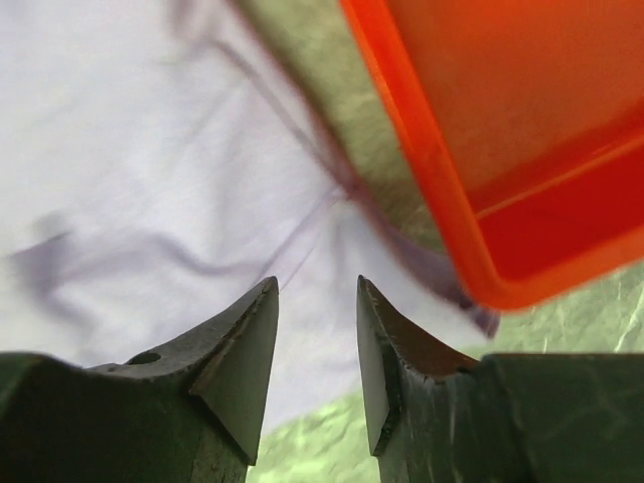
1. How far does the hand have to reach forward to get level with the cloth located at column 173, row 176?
0.081 meters
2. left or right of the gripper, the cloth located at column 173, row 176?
Left
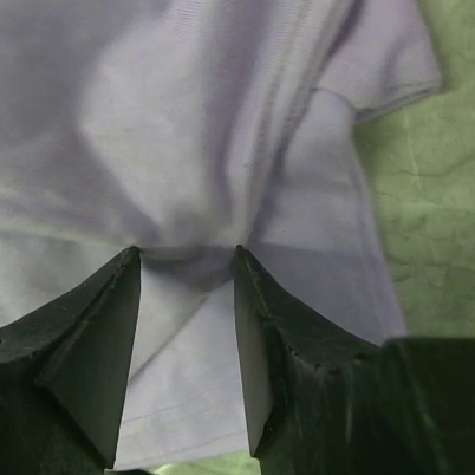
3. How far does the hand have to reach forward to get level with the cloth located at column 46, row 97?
0.021 meters
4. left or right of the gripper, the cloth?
Left
